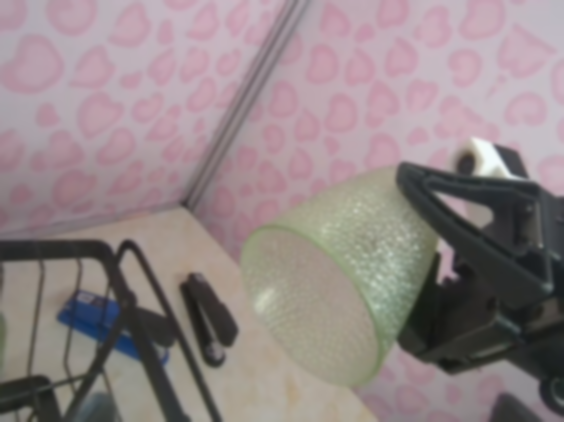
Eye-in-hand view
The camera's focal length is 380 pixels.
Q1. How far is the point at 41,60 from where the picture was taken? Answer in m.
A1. Approximately 0.468 m.

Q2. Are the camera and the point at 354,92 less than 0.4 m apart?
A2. No

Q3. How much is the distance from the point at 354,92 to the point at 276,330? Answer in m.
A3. ~0.595 m

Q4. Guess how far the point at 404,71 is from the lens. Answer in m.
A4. 0.674 m or so.

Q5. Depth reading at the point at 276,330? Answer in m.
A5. 0.210 m.

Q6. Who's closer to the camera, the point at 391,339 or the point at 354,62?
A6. The point at 391,339 is closest.

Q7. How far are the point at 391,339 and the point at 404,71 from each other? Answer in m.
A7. Roughly 0.613 m in a straight line.

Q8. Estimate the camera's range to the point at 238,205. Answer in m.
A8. I'd say 0.879 m.

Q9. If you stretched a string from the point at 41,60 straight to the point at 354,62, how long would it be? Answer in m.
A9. Somewhere around 0.499 m.

